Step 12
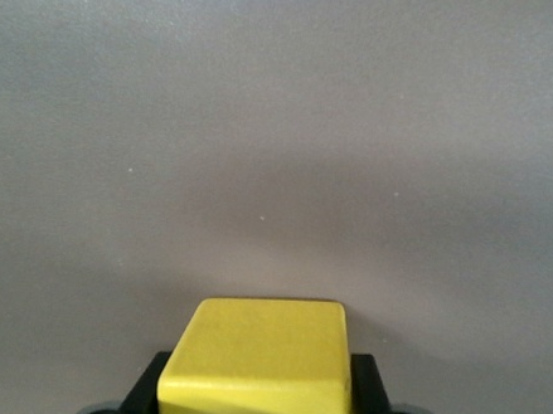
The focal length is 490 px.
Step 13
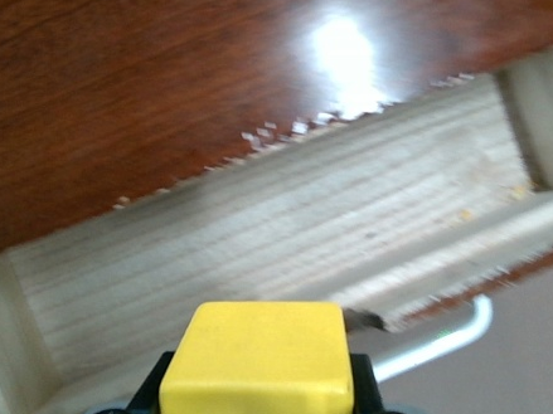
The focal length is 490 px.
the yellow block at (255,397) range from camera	12.7 centimeters
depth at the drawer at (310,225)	26.6 centimeters
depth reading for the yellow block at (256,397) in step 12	12.3 centimeters
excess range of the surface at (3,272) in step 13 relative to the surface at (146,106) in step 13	7.2 centimeters
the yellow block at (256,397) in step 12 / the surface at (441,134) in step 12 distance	9.4 centimeters
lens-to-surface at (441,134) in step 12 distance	14.8 centimeters
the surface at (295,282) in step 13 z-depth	26.7 centimeters
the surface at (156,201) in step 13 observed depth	26.5 centimeters
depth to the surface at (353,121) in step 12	15.0 centimeters
